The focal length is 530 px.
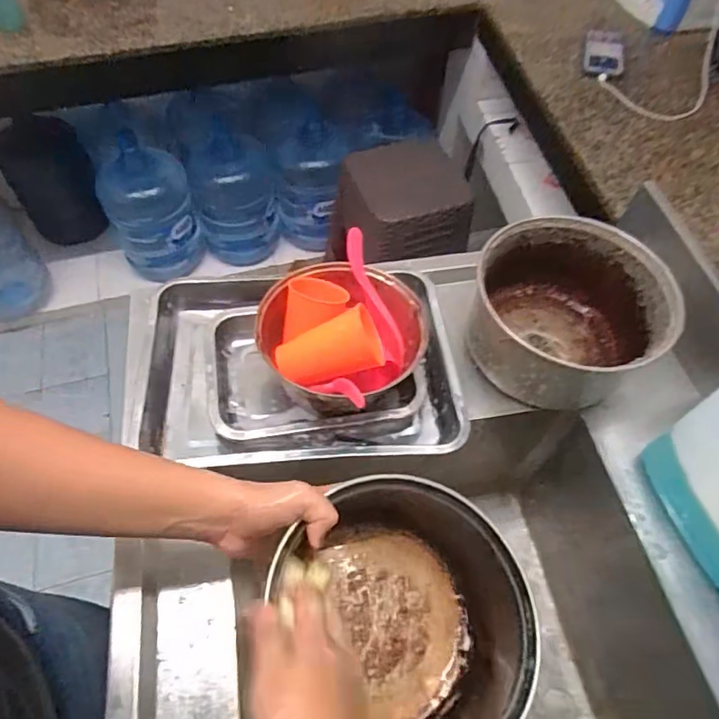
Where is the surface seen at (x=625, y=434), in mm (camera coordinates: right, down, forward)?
(328, 92, 677)

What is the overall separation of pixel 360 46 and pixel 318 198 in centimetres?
48.7

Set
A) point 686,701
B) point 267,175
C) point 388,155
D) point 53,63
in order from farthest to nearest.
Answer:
point 267,175 > point 388,155 > point 53,63 > point 686,701

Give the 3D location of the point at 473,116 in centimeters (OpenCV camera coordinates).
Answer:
(28.7, -62.1, 136.3)

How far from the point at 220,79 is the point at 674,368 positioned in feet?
4.000

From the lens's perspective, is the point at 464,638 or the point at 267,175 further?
the point at 267,175

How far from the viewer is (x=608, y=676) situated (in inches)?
32.79

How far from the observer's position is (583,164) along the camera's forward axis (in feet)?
3.080

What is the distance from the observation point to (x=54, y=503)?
41.5 cm

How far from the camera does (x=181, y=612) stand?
1.809 feet

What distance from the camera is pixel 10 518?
0.409 m

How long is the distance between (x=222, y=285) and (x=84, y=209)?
1435 millimetres

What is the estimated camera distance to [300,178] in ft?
5.521

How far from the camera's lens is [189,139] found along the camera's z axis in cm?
152.9

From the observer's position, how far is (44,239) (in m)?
1.976

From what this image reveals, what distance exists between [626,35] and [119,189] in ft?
4.637

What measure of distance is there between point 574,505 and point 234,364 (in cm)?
57.3

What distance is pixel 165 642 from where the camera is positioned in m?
0.531

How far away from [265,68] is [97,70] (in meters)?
0.394

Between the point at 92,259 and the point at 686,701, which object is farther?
the point at 92,259

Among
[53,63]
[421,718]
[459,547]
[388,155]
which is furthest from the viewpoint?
[388,155]

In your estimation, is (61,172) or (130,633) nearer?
(130,633)

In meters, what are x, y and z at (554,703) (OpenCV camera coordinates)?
(0.276, 0.491, 0.784)
